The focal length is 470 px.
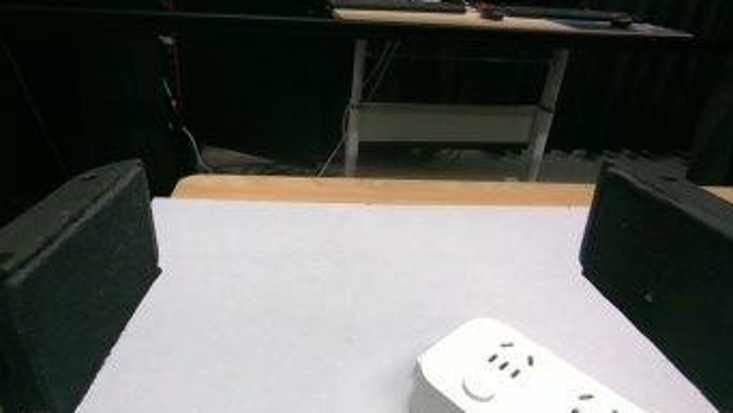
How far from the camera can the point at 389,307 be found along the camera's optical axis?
325 mm

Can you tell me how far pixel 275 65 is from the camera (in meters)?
2.066

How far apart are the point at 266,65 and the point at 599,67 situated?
5.596ft

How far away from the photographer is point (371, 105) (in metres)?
1.833

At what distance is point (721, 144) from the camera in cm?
150.7

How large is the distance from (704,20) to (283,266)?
289.3 cm

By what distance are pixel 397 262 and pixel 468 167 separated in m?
1.972

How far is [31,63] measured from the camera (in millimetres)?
1143

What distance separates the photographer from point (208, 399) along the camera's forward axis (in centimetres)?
24.1

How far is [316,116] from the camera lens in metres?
2.173

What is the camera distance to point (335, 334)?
0.294 m

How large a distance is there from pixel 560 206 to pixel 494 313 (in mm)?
216

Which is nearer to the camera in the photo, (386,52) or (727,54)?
(727,54)

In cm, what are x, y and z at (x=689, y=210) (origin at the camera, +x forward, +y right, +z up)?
(7.8, 5.1, -0.1)

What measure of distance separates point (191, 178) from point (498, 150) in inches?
85.68

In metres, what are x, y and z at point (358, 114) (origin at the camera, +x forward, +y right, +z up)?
(1.792, -0.031, 0.355)

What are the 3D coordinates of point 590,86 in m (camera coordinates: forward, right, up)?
(2.517, 1.175, 0.633)

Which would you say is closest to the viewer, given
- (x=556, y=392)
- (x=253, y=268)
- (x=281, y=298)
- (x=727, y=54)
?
(x=556, y=392)

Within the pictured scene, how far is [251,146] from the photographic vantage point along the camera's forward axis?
2225 millimetres

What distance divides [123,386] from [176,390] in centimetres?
2.9

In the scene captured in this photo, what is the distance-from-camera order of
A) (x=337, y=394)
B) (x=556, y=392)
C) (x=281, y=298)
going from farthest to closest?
(x=281, y=298), (x=337, y=394), (x=556, y=392)

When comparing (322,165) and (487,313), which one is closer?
(487,313)

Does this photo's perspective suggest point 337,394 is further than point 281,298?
No
